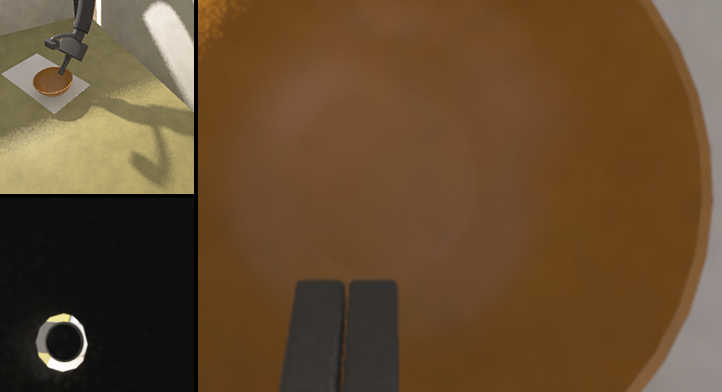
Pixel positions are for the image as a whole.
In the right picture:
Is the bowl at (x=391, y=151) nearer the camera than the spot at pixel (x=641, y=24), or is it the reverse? The spot at pixel (x=641, y=24)
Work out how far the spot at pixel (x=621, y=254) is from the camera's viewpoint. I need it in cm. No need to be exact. 18 cm
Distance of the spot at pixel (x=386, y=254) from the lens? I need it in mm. 199 mm
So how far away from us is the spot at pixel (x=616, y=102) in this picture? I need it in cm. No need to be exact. 18 cm
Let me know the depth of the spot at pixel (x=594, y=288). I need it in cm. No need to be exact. 18 cm
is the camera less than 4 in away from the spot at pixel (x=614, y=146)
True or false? False
